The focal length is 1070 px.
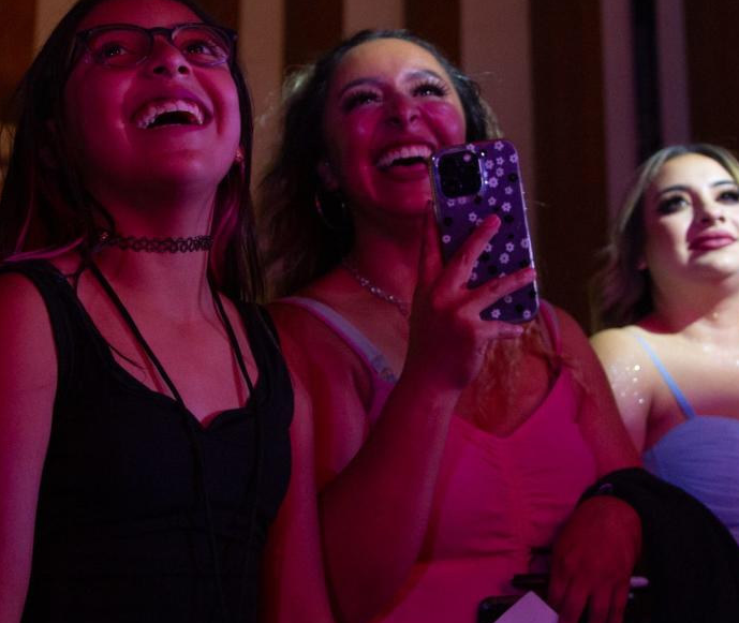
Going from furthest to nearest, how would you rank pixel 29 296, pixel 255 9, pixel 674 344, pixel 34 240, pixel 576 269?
pixel 255 9
pixel 576 269
pixel 674 344
pixel 34 240
pixel 29 296

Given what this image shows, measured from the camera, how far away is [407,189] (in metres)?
1.04

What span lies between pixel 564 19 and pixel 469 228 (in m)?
2.07

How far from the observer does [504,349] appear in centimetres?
101

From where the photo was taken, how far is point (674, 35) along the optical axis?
256 cm

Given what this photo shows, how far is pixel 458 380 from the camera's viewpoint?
2.52ft

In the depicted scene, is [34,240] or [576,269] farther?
[576,269]

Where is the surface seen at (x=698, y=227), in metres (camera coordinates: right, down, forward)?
(0.46, -0.12, 1.51)

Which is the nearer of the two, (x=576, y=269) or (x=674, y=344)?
(x=674, y=344)

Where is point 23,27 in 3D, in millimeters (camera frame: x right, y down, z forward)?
(-1042, -854, 3211)

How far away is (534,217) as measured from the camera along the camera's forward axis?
8.91ft

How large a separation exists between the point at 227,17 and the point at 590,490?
2520mm

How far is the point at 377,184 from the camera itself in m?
1.06

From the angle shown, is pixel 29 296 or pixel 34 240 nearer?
pixel 29 296

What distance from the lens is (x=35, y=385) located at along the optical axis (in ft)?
2.05

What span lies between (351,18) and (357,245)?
6.54 feet

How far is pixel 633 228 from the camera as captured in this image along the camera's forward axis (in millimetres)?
1588

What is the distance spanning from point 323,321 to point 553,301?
1670 millimetres

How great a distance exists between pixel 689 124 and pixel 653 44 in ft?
0.91

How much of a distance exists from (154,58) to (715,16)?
1.98 meters

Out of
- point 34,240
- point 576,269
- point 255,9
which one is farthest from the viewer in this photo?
point 255,9

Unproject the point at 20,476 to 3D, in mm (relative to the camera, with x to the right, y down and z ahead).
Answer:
(-197, 93, 604)

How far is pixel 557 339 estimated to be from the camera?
1045 mm
